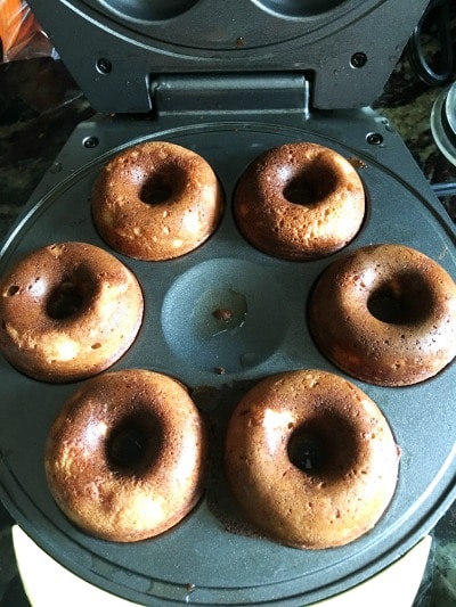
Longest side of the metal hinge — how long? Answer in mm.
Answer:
80
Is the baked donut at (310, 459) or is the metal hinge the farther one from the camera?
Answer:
metal hinge
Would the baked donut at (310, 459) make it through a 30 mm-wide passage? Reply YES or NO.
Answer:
NO.
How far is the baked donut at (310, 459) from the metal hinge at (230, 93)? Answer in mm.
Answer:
192
